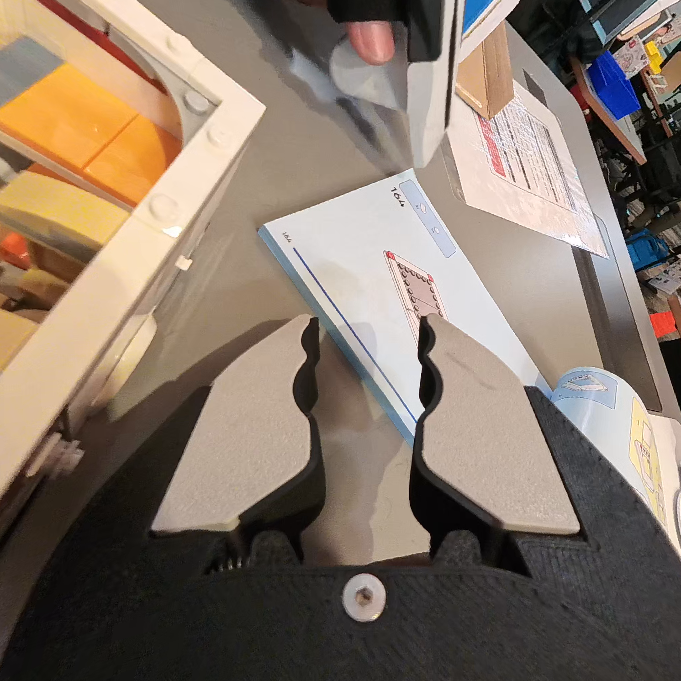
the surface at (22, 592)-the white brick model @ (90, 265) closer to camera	the white brick model @ (90, 265)
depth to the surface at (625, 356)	0.361 meters
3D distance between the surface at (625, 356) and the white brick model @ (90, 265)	0.453 meters
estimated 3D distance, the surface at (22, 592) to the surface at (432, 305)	0.190 meters
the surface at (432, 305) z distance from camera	0.208 meters
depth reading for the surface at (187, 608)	0.050 meters
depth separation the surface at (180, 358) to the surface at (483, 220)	0.151 meters
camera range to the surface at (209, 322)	0.141 meters
